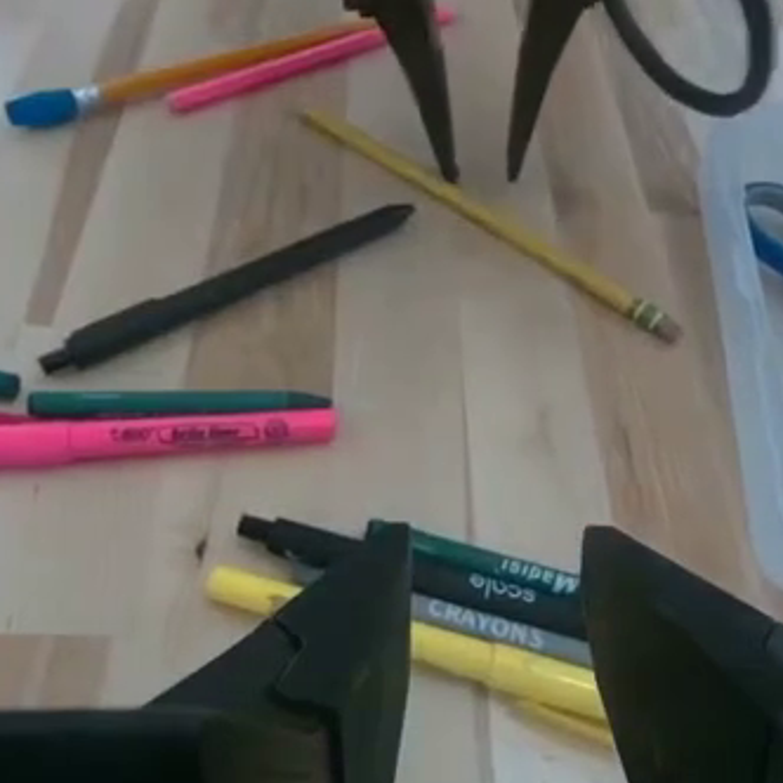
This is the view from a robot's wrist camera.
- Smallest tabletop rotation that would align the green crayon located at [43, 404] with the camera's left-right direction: 6°
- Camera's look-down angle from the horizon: 52°
